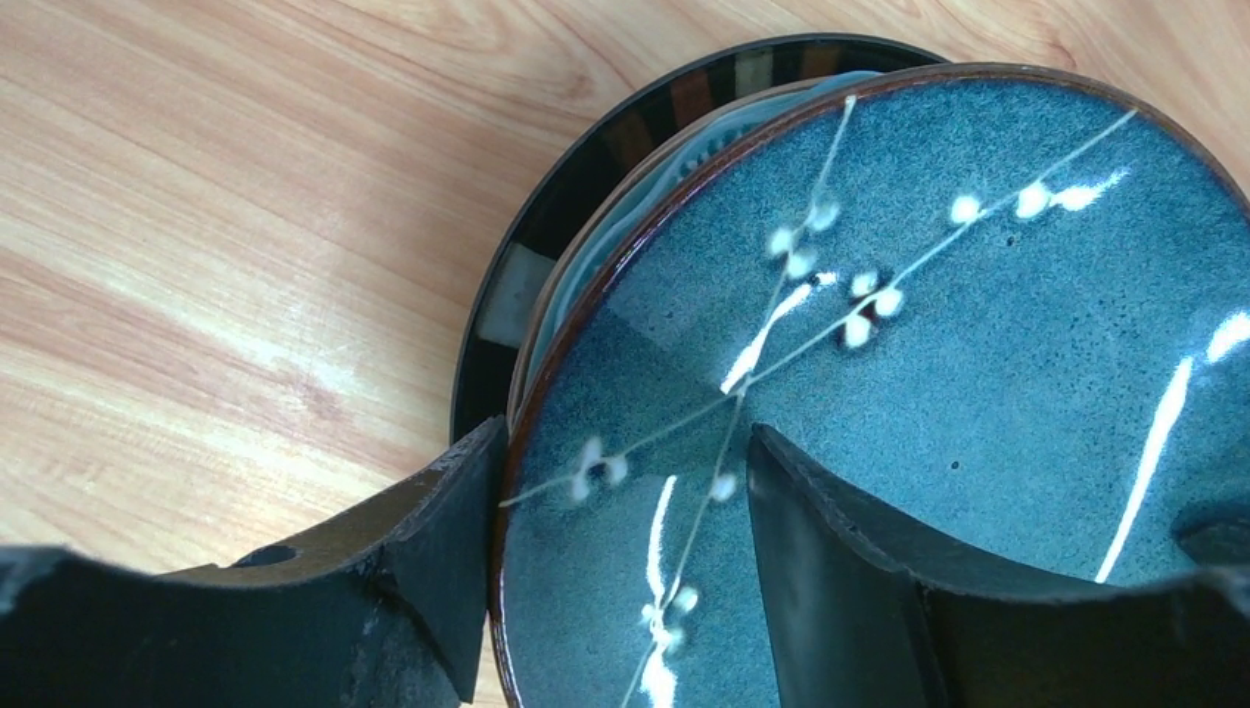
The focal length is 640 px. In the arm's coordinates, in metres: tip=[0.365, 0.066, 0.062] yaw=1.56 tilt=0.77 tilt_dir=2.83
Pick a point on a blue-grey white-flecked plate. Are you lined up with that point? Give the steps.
Blue-grey white-flecked plate: pixel (935, 283)
Spot straight below the gripper: (630, 434)
Offset right in the image ≈ 0.069 m
Offset up in the image ≈ 0.036 m
Image right, in the arm's axes = (cos(yaw), sin(yaw)) = (cos(1.56), sin(1.56)) = (0.011, 1.000)
Image up, in the arm's axes = (-sin(yaw), cos(yaw)) = (-1.000, 0.011)
Move = offset right * image right + offset up * image up = 0.069 * (0.011, 1.000) + 0.036 * (-1.000, 0.011) = (-0.035, 0.069) m
Goal = tip + move = (0.365, 0.066) + (-0.035, 0.069) = (0.330, 0.135) m
Distance to move = sqrt((-0.035)^2 + 0.069^2) = 0.077 m
Lined up (within 0.02 m)? 0.077 >= 0.02, so no
